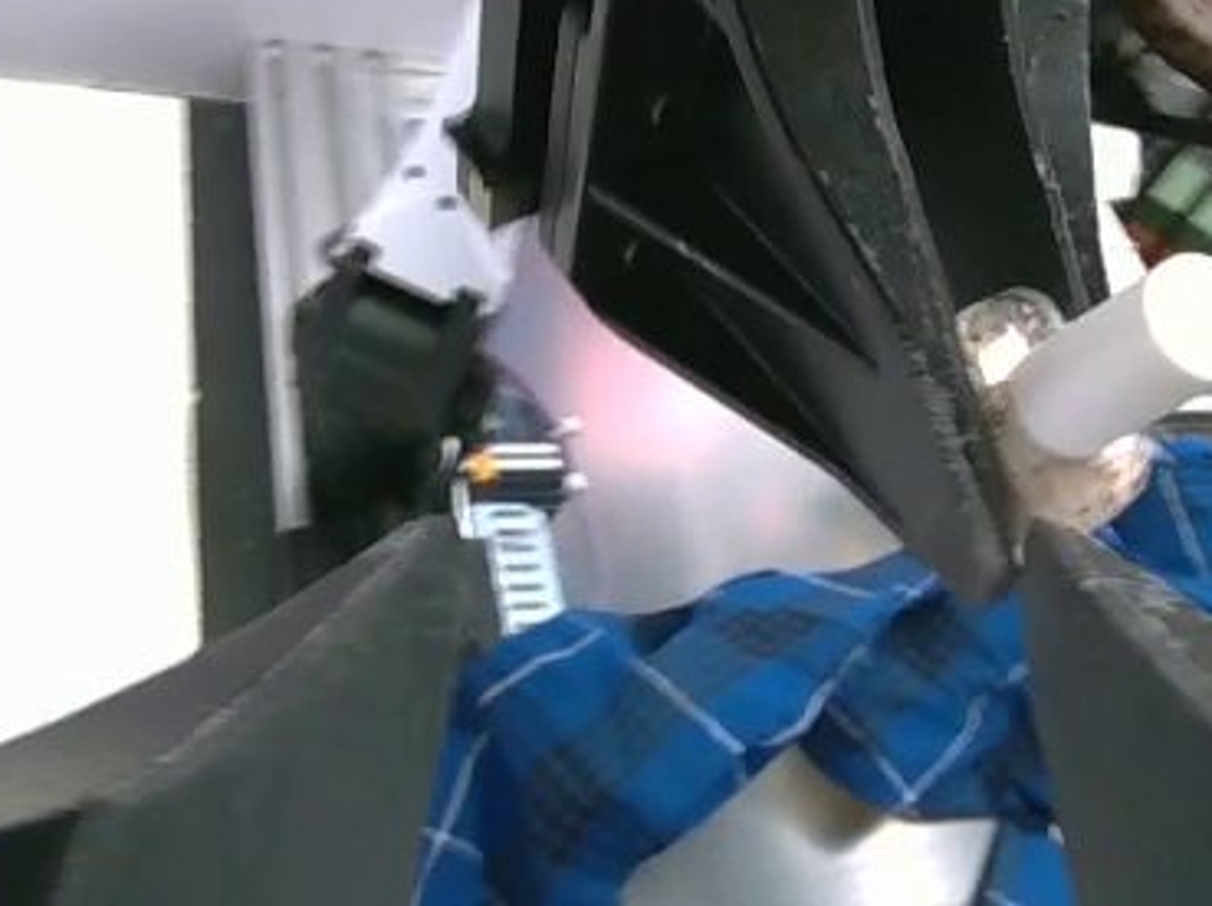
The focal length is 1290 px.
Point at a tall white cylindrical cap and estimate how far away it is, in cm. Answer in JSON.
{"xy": [1180, 333], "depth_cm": 14.7}
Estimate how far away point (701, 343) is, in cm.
19.9
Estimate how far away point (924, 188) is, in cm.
19.7
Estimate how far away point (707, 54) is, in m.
0.169
